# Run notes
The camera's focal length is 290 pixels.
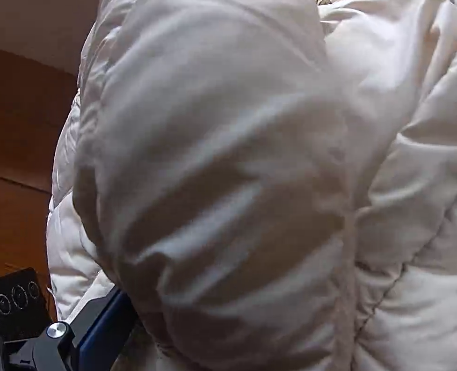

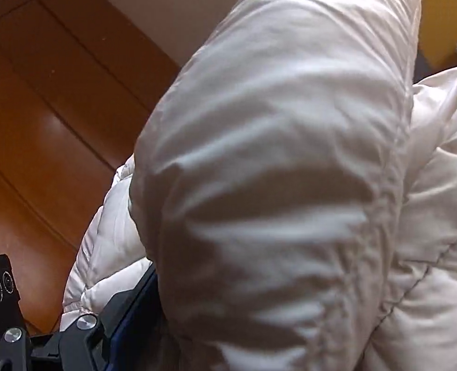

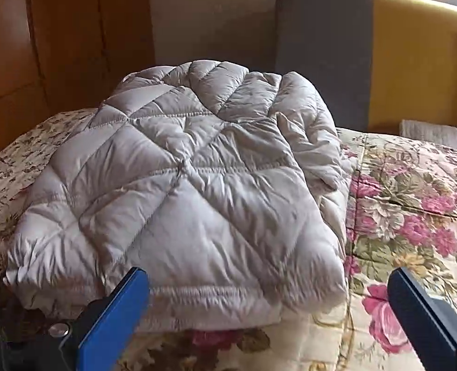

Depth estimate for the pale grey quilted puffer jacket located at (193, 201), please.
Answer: 18.0 centimeters.
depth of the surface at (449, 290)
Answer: 19.6 centimeters.
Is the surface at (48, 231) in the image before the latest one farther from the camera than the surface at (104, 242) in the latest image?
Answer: Yes.
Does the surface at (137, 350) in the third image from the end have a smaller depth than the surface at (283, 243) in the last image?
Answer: Yes.
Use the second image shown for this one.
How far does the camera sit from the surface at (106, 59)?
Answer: 141.0 centimeters.
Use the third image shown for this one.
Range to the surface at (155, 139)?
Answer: 22.8 centimeters.
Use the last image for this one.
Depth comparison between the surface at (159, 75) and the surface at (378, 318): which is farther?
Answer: The surface at (159, 75).
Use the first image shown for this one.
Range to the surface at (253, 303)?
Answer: 5.8 centimeters.
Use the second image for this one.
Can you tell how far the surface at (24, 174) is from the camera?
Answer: 101.6 centimeters.
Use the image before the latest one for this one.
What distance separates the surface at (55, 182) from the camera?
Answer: 109.1 centimeters.
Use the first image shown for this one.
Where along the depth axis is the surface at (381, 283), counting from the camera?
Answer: 6.2 centimeters.
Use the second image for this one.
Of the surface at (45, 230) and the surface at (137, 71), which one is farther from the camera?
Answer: The surface at (137, 71).
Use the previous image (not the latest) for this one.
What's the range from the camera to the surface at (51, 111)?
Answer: 116.0 centimeters.
